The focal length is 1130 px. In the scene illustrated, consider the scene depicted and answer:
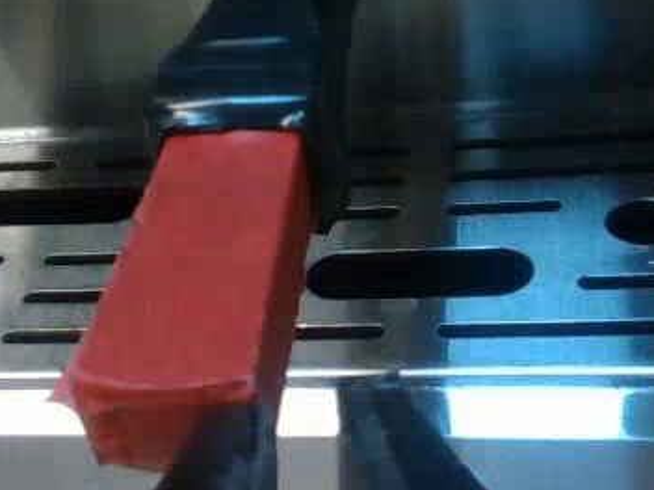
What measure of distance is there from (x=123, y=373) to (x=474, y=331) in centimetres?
15.5

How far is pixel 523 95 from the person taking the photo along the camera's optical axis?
34.0cm

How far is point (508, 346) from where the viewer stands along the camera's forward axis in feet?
0.853

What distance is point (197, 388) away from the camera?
12.2cm

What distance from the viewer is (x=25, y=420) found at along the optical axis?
0.267 m

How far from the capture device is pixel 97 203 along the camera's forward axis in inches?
13.24

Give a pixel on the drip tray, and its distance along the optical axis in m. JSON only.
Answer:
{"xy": [599, 290], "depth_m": 0.271}

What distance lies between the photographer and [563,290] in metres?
0.273

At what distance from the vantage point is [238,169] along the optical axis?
0.151 meters

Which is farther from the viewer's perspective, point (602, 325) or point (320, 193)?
point (602, 325)

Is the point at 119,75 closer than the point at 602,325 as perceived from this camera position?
No

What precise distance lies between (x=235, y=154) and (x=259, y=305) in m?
0.031

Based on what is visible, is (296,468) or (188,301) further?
(296,468)

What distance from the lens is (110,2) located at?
34.0 cm

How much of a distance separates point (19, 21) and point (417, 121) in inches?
4.97

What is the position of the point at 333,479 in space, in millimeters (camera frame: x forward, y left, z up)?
(261, -1, -54)

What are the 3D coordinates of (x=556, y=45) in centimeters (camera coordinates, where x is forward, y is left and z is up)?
(33.1, -6.6, 5.8)

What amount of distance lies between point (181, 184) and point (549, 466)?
0.131 metres
